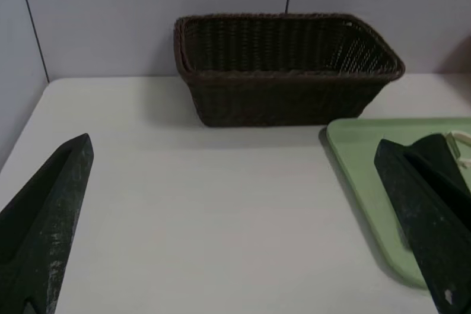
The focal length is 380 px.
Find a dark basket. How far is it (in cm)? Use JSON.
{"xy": [282, 83], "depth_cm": 46.1}
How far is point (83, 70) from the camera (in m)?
0.653
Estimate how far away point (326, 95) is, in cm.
49.7
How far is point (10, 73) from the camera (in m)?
0.530
